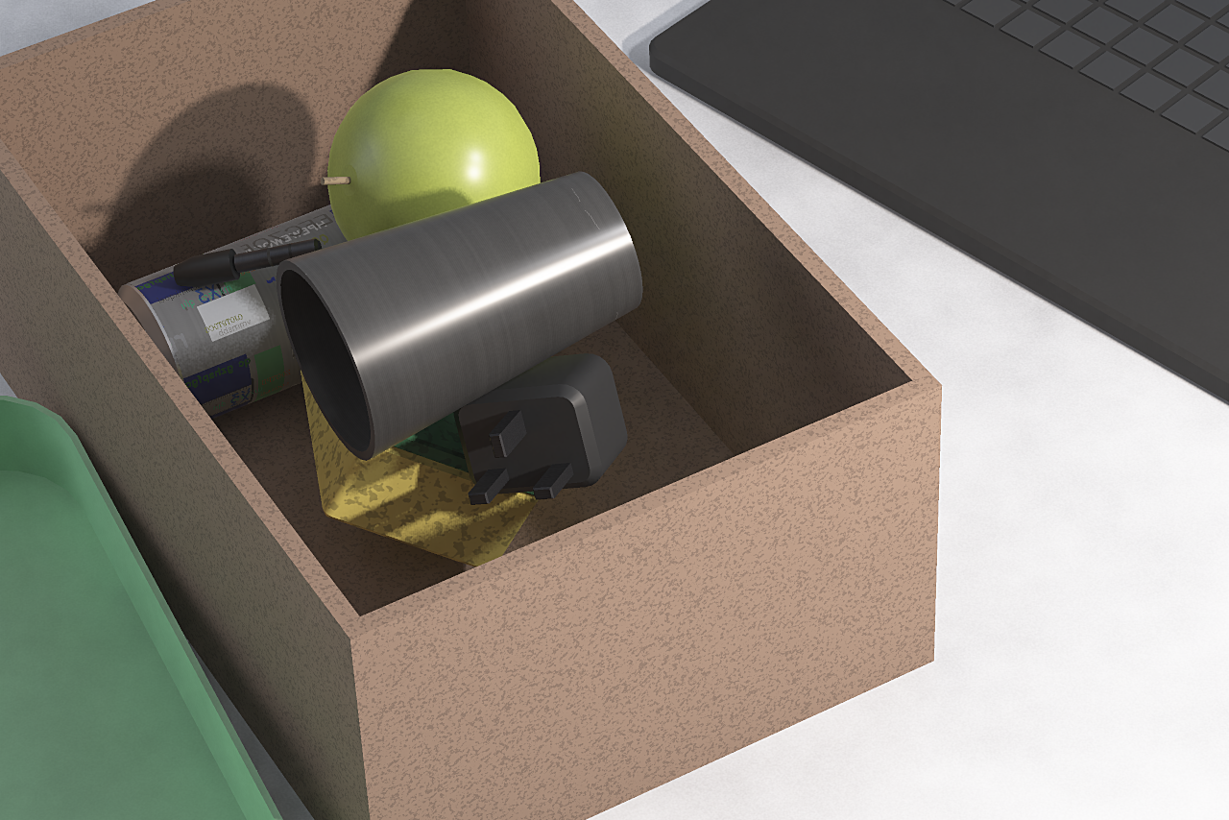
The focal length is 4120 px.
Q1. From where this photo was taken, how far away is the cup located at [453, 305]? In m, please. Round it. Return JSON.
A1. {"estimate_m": 1.2}

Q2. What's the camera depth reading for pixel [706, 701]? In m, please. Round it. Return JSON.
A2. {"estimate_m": 1.3}

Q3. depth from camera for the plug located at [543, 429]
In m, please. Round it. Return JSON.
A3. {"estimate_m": 1.3}

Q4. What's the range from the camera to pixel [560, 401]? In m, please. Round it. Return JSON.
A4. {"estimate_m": 1.3}

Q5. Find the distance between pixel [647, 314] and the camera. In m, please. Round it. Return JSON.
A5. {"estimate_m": 1.4}

